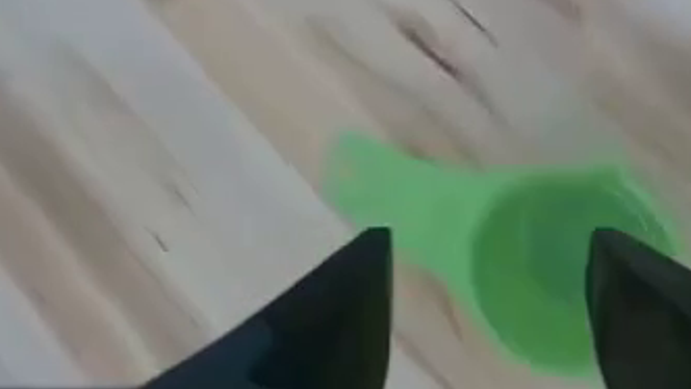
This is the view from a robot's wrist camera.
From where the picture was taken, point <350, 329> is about 7.7 centimeters away.
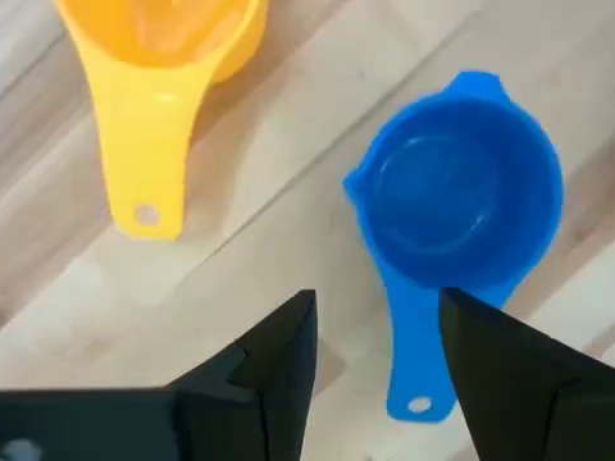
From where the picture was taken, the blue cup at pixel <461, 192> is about 19.9 centimeters away.
